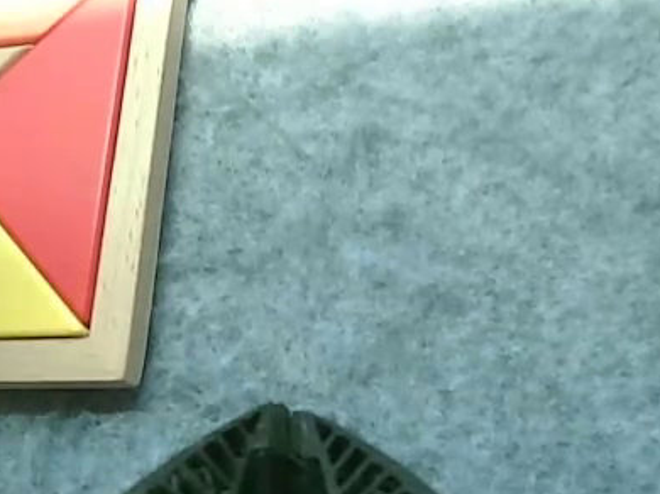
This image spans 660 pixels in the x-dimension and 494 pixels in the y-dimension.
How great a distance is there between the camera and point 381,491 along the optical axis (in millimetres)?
102

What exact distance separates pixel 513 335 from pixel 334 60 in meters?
0.08

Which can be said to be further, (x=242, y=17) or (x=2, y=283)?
(x=242, y=17)

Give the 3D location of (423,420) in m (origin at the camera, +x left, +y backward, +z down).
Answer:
(-0.019, -0.149, 0.034)

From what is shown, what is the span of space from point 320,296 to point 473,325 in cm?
3.3

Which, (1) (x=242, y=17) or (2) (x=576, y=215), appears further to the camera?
(1) (x=242, y=17)

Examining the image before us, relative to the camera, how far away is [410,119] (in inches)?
6.86

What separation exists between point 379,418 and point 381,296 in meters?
0.03

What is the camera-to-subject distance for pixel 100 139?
0.583ft

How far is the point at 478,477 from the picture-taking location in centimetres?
14.3

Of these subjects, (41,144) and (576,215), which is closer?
(576,215)

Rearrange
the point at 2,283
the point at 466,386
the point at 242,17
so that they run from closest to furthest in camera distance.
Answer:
the point at 466,386, the point at 2,283, the point at 242,17

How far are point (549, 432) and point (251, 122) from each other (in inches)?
3.81

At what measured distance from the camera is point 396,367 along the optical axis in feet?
0.51

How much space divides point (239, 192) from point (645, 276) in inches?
3.52

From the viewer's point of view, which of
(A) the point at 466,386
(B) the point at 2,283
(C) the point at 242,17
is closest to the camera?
(A) the point at 466,386

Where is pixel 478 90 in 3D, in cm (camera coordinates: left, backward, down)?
(-3.3, -17.3, -3.5)

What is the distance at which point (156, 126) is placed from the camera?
17.8 centimetres

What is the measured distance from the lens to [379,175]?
0.17 metres

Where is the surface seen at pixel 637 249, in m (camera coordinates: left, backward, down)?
(-0.062, -0.153, 0.001)

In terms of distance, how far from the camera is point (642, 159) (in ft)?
0.52

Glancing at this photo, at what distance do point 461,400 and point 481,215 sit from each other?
0.04 meters

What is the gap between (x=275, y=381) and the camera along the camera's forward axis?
0.16 metres
